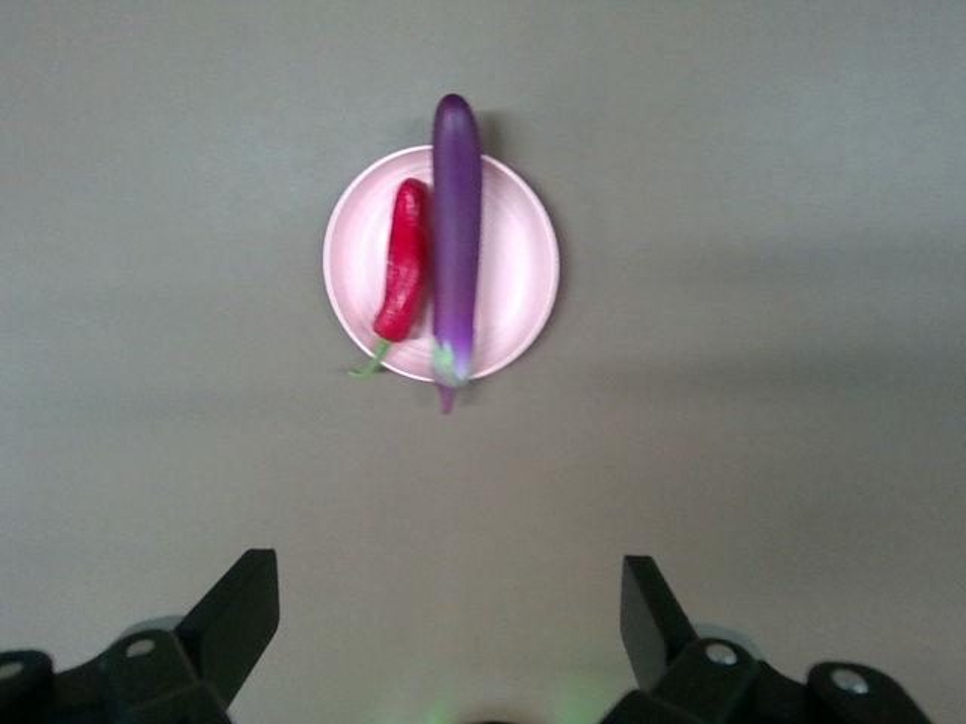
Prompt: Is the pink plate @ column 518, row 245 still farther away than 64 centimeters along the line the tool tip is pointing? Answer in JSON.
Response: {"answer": false}

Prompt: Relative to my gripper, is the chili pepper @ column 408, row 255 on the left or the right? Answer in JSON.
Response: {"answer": "left"}

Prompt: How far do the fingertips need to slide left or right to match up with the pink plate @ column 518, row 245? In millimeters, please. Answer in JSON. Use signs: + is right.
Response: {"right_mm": 36}

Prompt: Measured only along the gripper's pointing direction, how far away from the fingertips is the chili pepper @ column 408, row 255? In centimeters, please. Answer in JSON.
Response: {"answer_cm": 32.1}

